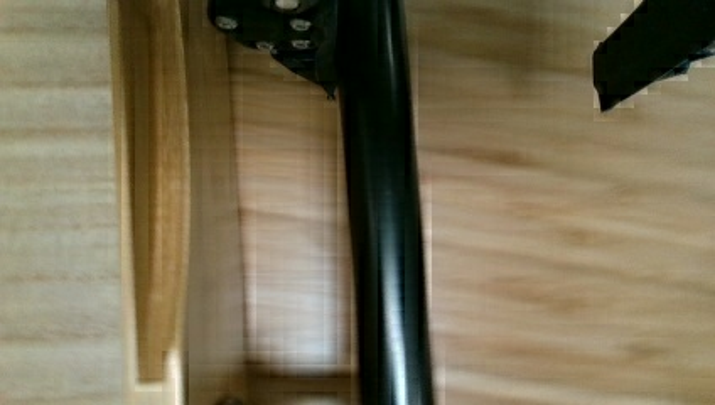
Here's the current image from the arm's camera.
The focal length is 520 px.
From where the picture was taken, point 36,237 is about 22.0 centimeters away.
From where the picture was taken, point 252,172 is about 21.5 centimeters away.
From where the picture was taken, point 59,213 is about 22.1 centimeters away.
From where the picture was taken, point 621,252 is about 23.0 centimeters away.
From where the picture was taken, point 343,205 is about 21.7 centimeters away.
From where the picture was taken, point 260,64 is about 21.7 centimeters away.
